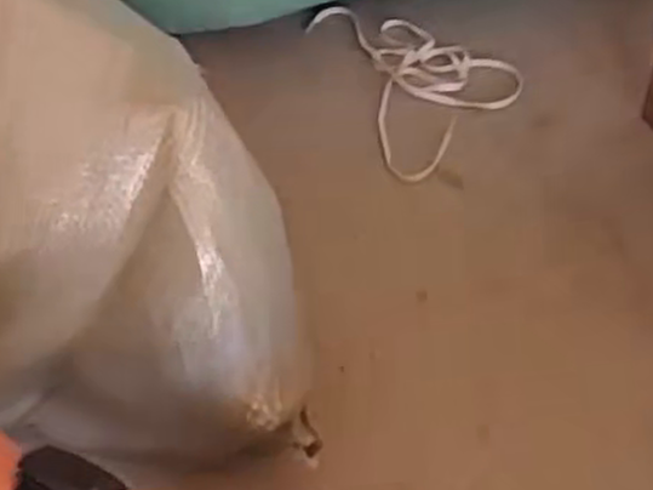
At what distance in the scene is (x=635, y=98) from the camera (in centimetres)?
98.8

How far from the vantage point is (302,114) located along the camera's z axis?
0.987 metres

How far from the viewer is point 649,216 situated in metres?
0.902

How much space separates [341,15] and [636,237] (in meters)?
0.430

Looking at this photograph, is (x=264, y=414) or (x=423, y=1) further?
(x=423, y=1)

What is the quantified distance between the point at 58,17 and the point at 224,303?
20.4 cm

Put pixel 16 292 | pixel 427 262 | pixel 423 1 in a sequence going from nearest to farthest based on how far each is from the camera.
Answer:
pixel 16 292 < pixel 427 262 < pixel 423 1

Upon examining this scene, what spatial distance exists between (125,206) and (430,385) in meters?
0.354

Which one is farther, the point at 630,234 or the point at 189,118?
the point at 630,234

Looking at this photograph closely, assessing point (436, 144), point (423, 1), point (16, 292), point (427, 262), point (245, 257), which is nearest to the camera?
point (16, 292)

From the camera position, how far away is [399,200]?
0.929 meters

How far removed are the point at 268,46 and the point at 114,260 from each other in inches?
22.14

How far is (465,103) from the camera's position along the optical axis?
1.002 meters

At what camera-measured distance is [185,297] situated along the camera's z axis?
57.9 centimetres

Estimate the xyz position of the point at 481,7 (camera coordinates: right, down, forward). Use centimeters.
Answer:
(17.7, -27.1, 107.1)

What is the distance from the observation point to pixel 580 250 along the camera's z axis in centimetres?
88.3

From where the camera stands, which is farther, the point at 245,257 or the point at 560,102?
the point at 560,102

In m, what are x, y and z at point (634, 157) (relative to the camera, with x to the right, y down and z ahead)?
(0.308, -0.088, 0.951)

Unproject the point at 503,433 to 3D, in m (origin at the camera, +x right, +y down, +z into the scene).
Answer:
(0.146, 0.157, 0.785)

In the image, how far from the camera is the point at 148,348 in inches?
22.76

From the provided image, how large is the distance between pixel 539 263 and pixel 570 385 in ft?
0.411

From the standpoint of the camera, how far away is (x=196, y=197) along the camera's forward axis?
56.7 cm

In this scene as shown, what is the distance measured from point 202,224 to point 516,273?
39.2 cm
